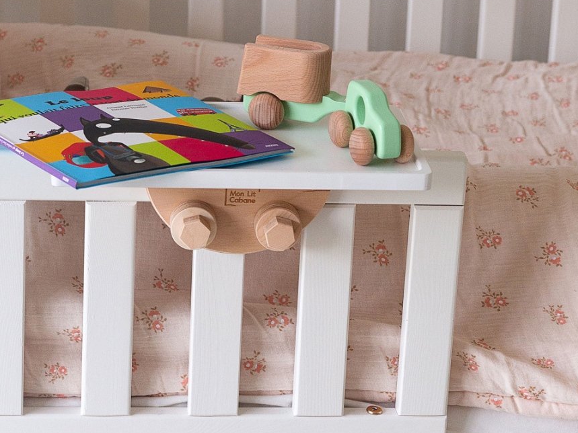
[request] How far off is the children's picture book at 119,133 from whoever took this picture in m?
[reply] 1.21 m
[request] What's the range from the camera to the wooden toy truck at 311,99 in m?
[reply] 1.28 m
